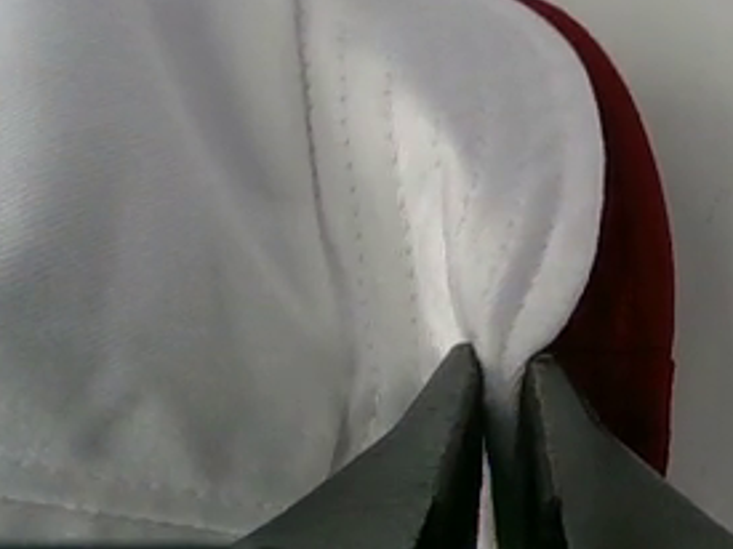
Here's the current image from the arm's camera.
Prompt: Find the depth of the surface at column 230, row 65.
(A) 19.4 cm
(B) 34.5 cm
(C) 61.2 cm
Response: A

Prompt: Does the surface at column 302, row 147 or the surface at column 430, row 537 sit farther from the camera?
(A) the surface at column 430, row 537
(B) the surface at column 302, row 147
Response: B

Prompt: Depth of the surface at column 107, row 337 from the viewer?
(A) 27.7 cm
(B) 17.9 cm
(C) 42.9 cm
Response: B

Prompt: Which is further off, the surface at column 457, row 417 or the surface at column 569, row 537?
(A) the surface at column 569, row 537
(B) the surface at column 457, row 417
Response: B

